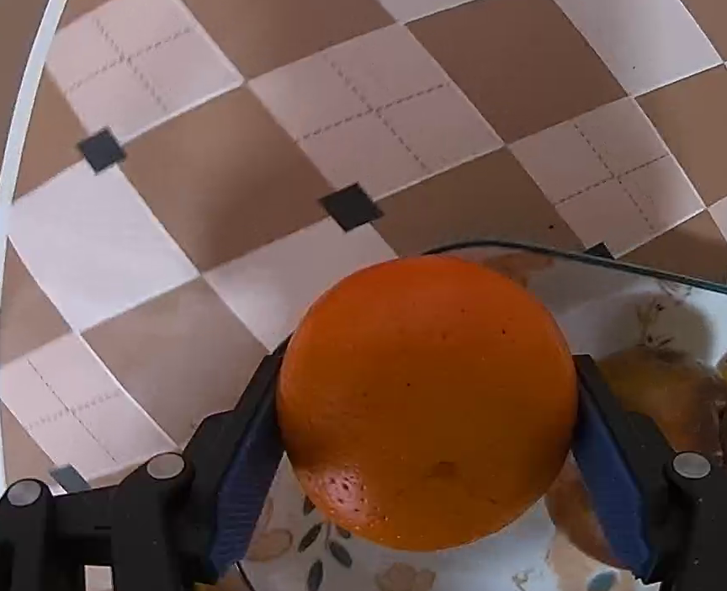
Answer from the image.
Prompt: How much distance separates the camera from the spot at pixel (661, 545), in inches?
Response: 2.1

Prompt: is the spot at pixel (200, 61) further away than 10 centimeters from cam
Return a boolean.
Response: true

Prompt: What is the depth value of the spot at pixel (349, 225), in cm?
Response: 15.4

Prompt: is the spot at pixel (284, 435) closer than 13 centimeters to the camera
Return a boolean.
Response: true

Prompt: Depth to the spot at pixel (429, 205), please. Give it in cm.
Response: 15.4

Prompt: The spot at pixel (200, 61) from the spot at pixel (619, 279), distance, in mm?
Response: 142

